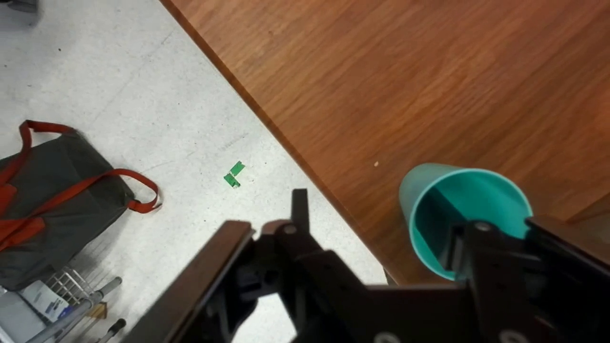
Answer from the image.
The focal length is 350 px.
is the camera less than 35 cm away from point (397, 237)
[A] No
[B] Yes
[B] Yes
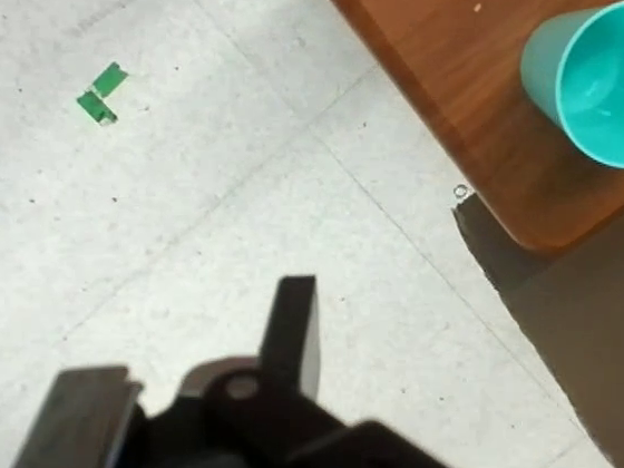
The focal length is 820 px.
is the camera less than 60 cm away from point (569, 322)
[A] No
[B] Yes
[B] Yes
